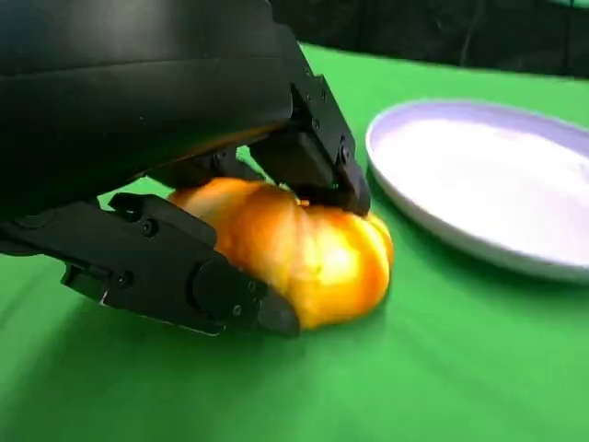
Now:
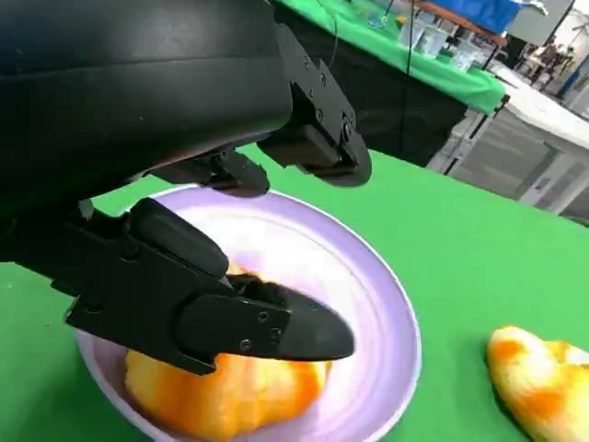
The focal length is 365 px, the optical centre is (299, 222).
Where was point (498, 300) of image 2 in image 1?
out of view
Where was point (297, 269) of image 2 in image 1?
[538, 159]
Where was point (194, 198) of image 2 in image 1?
[424, 109]
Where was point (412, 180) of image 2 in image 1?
out of view
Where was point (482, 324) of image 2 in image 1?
out of view
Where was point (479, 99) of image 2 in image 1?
out of view
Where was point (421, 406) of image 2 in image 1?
out of view
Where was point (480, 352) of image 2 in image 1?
out of view
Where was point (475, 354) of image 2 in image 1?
out of view
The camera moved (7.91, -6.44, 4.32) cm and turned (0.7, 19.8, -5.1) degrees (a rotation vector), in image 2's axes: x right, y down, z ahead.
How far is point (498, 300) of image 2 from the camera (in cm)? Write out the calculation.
Match in image 1: out of view, so can't triangulate
Depth ≈ 32.3 cm
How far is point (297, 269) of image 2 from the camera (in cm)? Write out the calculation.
Match in image 1: (538, 159)
Lens distortion: small
With the camera's turn undone = (538, 159) rotated by (-0.7, -19.8, 5.1) degrees = (390, 185)
Shift in x = 390 - 297 = 93 px
Pixels from centre = 390 - 299 = 91 px
Depth = (focal length * move right - pixels from centre * move ahead) / shift = (365 * 7.91 - 91 * 4.32) / 93 = (2887.15 - 393.12) / 93 = 2494.03 / 93 = 26.8 cm
